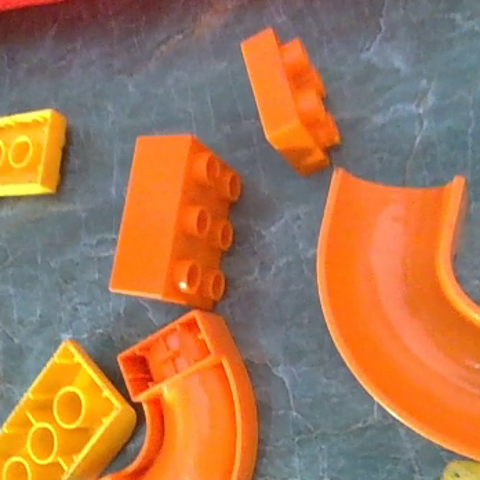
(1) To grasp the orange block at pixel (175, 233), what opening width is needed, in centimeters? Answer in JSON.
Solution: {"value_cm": 3.5}
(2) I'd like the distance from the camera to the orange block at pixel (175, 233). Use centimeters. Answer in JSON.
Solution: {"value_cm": 15.2}
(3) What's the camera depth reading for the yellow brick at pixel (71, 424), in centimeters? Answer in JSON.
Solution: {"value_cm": 17.1}
